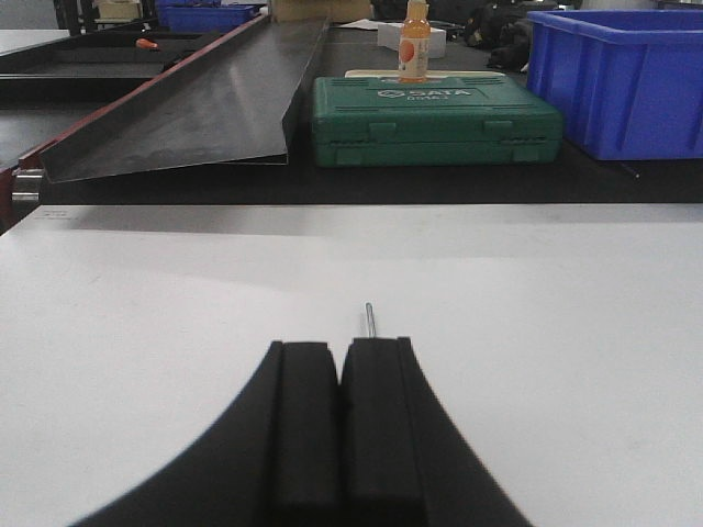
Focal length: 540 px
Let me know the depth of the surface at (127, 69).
2.136 meters
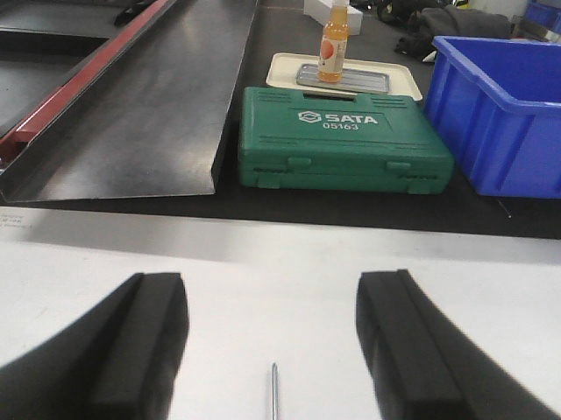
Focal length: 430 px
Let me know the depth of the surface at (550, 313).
0.582 meters
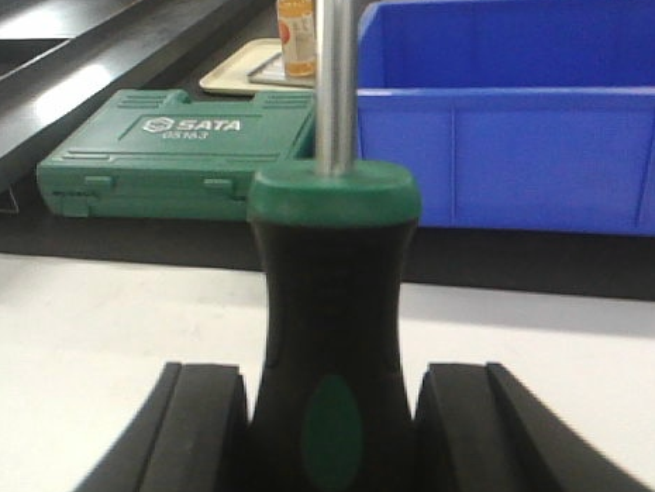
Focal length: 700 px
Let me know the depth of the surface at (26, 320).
0.803 meters
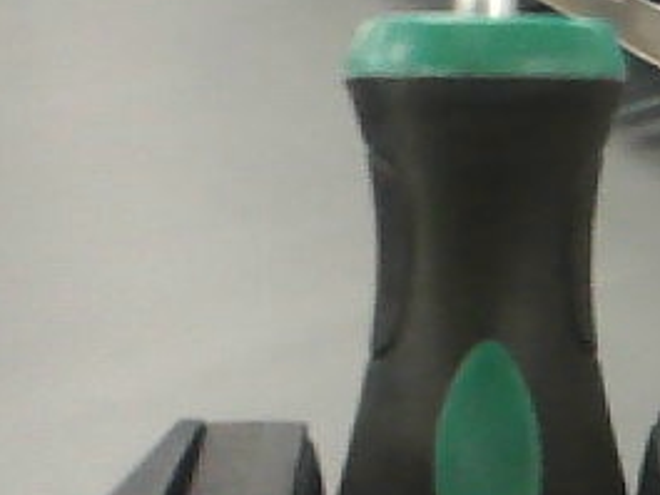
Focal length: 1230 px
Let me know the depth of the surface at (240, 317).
2.014 meters
